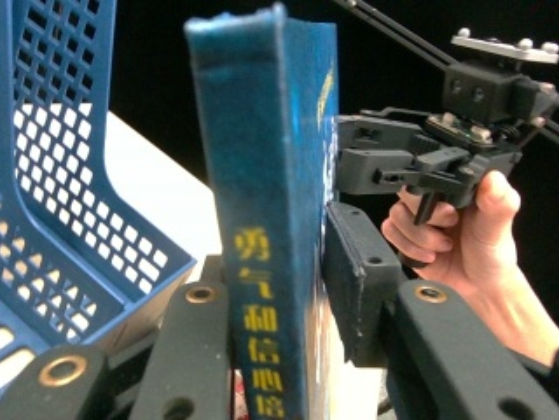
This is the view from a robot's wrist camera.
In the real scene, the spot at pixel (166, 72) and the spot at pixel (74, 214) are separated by 1.183 m, point to point.
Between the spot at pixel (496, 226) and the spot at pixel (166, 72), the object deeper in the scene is the spot at pixel (166, 72).
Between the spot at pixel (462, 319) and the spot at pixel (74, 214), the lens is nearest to the spot at pixel (462, 319).
